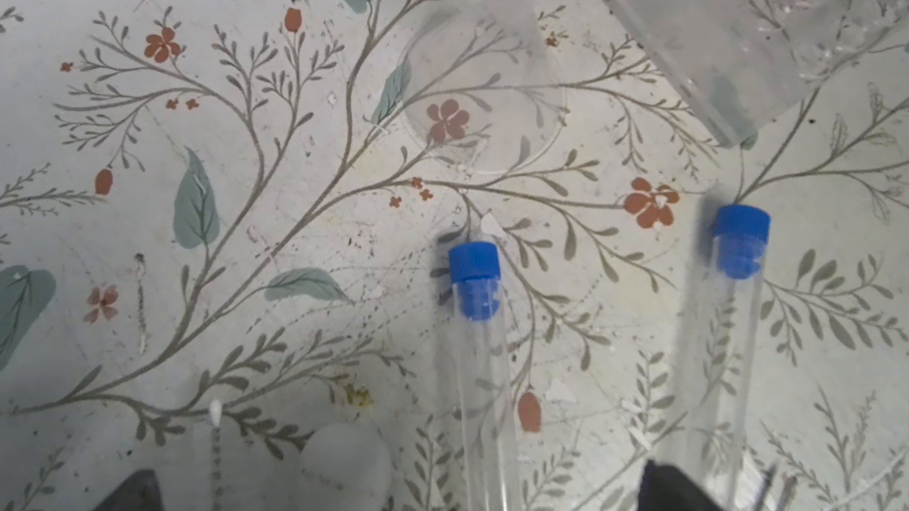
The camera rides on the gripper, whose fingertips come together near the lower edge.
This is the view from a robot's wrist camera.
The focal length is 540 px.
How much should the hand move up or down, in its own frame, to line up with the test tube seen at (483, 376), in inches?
Down 1.3 inches
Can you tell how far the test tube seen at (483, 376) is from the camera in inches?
Roughly 6.5 inches
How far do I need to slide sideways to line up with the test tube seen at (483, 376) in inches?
Right 1.0 inches
